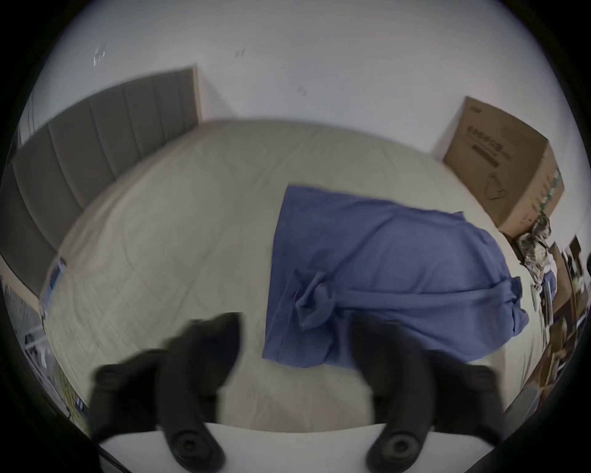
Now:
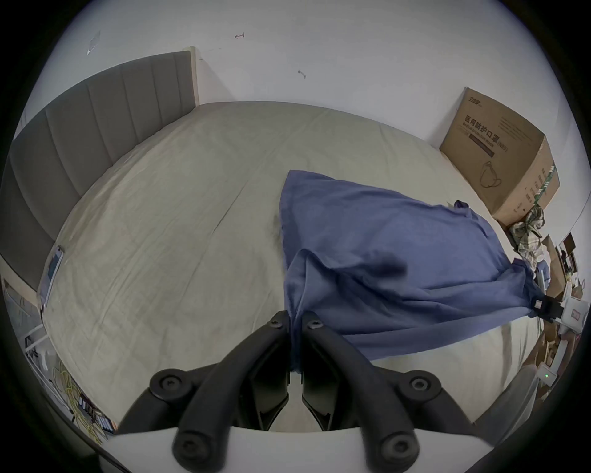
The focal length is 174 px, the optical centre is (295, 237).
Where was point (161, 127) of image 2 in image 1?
[163, 144]
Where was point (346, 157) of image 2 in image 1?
[344, 175]
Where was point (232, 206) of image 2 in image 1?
[225, 231]
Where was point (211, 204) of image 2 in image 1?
[204, 229]
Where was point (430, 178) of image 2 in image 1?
[432, 193]
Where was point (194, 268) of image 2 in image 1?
[184, 295]
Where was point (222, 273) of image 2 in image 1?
[211, 302]
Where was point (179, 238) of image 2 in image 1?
[171, 263]
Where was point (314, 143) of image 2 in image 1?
[312, 161]
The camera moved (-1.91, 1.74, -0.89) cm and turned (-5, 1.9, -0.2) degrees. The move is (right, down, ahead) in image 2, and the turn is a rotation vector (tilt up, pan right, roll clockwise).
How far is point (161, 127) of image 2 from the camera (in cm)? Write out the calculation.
Same point in image 1: (163, 144)
Lens distortion: too large to triangulate
Estimated depth ≈ 51.3 cm
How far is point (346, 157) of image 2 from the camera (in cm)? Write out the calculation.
Same point in image 1: (344, 175)
Lens distortion: too large to triangulate
Estimated depth ≈ 39.7 cm
